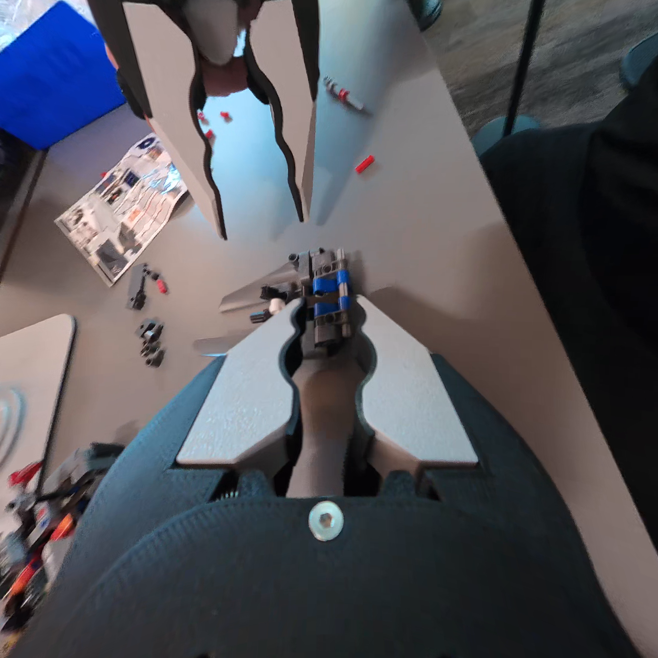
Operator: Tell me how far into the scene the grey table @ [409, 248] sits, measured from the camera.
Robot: 177 mm
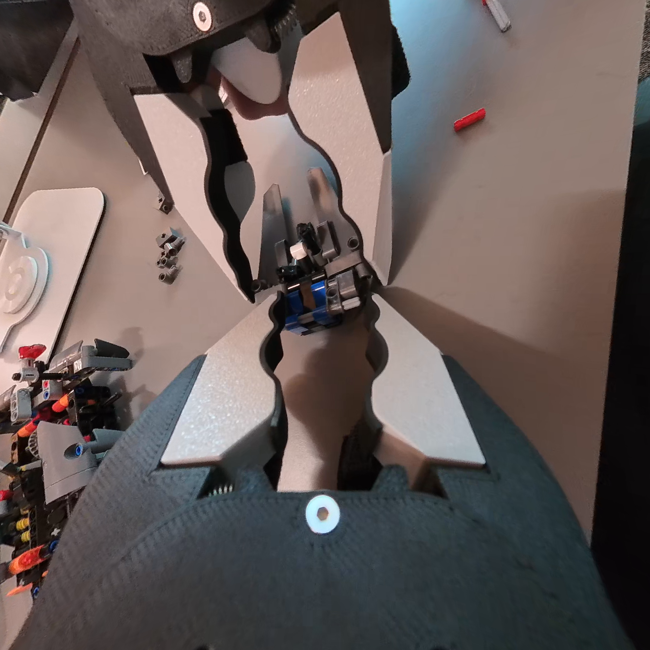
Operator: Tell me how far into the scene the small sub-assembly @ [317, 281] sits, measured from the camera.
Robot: 150 mm
